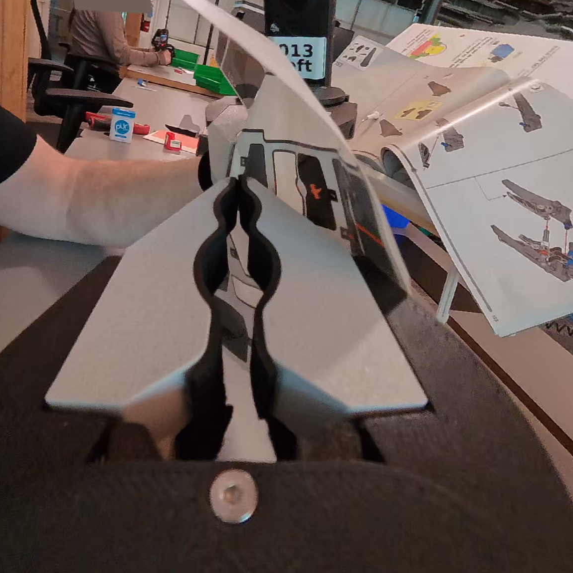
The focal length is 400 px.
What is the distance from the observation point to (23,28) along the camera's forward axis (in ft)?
2.211

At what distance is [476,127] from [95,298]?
1.433ft

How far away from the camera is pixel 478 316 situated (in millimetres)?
653

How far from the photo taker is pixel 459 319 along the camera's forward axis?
62.5cm

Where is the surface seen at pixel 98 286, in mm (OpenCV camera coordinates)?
(-40, 0, 83)

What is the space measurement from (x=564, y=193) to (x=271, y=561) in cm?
43.6

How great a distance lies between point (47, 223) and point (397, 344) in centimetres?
46.3

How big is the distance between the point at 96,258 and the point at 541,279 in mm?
448

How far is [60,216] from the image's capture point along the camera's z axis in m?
0.427

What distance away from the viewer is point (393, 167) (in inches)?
17.58

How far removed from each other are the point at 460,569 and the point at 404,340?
0.035 metres

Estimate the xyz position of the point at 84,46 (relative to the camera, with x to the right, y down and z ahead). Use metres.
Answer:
(-1.064, -1.259, 1.823)

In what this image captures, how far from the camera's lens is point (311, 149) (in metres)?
0.111

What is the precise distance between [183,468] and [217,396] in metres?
0.312

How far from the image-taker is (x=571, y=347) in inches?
90.60

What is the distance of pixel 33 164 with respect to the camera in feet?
1.299

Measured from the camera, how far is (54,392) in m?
0.065

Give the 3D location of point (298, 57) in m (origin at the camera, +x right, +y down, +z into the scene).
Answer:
(0.008, -0.157, 0.254)
